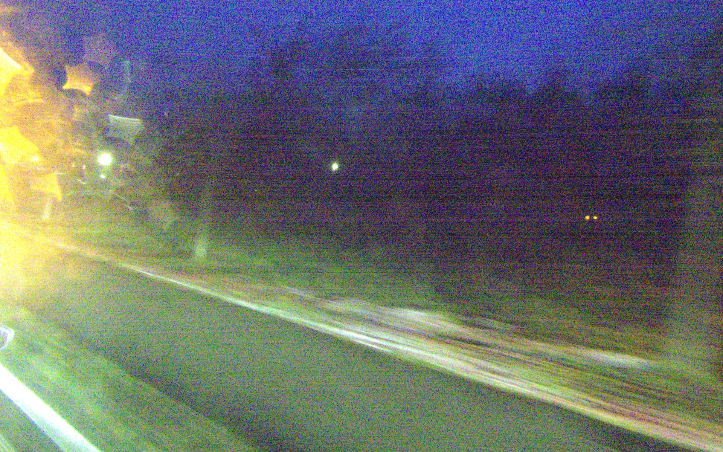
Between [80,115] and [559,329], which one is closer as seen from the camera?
[559,329]

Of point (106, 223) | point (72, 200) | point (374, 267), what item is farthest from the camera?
point (72, 200)

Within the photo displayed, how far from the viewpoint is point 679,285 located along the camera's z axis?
8.49 metres

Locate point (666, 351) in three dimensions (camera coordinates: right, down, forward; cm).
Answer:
(554, 204, 679)

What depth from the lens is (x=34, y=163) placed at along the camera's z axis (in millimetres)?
17484

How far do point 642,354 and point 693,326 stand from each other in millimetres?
1552

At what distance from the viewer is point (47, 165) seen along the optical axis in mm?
17992

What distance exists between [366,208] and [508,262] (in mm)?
5731

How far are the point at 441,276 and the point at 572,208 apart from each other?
5.09 m

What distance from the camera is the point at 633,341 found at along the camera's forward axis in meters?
7.09

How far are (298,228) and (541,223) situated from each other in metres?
8.18

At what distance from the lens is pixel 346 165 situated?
15.5 m

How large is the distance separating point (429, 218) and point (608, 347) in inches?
266

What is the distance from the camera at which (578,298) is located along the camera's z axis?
8.42 meters

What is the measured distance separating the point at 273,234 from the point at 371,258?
4046mm

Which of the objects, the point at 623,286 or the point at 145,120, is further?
the point at 145,120

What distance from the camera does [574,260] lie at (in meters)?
9.69

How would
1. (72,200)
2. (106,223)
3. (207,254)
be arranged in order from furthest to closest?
(72,200) → (106,223) → (207,254)

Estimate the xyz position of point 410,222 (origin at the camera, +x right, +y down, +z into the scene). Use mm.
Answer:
(1600, -449, 12504)

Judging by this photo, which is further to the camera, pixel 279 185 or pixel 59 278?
pixel 279 185

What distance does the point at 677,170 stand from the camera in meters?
5.42

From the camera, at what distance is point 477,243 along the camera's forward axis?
1089cm

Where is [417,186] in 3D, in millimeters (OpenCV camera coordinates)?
(1943, -1712, 13219)
